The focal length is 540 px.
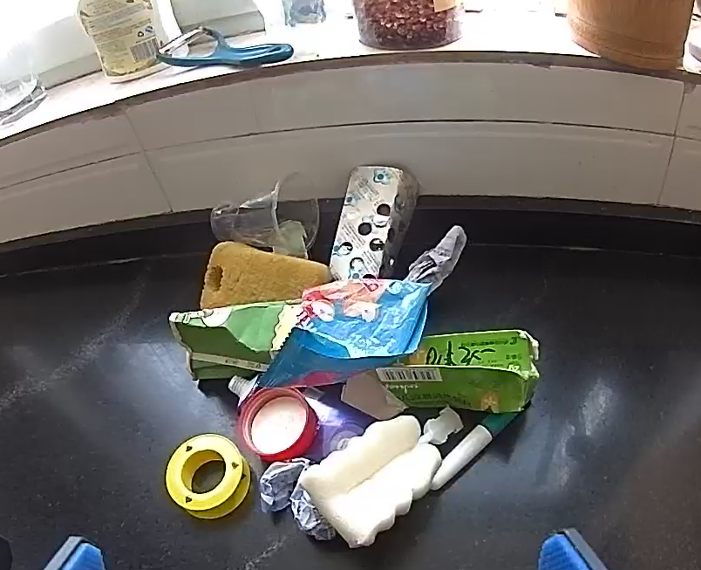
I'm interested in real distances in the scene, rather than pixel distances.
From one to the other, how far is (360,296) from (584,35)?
249mm

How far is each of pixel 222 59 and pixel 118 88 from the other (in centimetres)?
10.4

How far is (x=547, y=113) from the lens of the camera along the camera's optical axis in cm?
36.5

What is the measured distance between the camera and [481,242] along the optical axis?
44.9cm

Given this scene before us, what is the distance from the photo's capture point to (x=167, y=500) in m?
0.330

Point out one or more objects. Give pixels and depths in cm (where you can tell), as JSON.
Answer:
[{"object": "yellow tape ring", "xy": [207, 473]}, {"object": "red lid", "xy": [277, 422], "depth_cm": 34.0}, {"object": "blue wrapper", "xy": [355, 326], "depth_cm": 33.6}]

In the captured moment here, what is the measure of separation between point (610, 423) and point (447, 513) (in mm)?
129

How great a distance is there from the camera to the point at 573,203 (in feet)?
1.357

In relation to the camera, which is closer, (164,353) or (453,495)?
(453,495)

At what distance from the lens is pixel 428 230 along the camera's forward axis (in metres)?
0.446

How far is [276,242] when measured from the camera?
0.400m

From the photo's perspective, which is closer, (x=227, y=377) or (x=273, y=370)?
(x=273, y=370)

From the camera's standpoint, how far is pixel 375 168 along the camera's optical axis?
42.1 cm

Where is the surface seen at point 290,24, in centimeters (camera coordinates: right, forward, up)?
(-4.2, 37.2, 20.0)

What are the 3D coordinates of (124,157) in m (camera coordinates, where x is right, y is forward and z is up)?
(-0.196, 0.439, 0.120)

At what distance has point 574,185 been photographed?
16.00 inches

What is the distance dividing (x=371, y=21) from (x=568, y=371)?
281 millimetres

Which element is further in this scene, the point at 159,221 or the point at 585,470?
the point at 159,221
